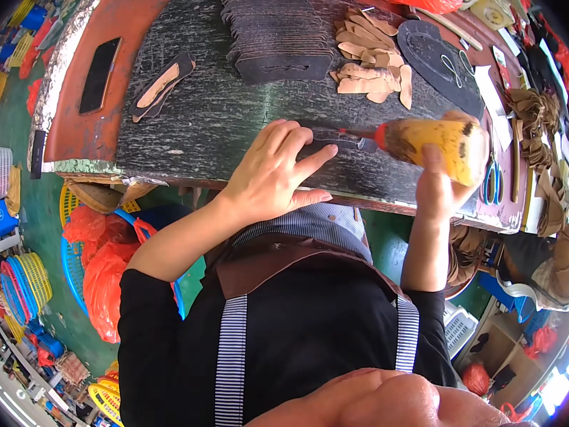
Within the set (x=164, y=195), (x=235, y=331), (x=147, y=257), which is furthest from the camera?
(x=164, y=195)

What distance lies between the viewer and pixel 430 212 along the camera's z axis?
0.617ft

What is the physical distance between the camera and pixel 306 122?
0.273m

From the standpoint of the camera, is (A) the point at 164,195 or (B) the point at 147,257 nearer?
(B) the point at 147,257

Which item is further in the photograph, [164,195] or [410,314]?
[164,195]

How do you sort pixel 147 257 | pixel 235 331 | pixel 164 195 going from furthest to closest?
1. pixel 164 195
2. pixel 147 257
3. pixel 235 331

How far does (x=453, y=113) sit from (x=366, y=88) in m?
0.155

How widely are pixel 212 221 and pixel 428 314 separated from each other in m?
0.320

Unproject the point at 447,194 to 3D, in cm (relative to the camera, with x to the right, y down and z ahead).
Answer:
(14.8, -1.8, 15.9)

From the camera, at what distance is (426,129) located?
14.0cm

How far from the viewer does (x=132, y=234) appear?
535 millimetres

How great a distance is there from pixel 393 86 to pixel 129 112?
40.3 cm

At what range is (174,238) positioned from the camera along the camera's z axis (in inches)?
10.10

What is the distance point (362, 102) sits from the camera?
27.1cm

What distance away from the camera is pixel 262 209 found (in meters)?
0.261

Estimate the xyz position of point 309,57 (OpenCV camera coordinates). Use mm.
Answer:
(34, -207, 236)

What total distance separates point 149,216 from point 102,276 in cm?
70.2

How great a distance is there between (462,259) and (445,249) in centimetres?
84.8

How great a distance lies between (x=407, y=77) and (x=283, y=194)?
0.924 feet

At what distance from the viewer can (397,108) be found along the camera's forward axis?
27.3cm

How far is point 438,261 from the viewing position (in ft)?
0.822

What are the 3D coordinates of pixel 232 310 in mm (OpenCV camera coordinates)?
(-53, 100, 206)
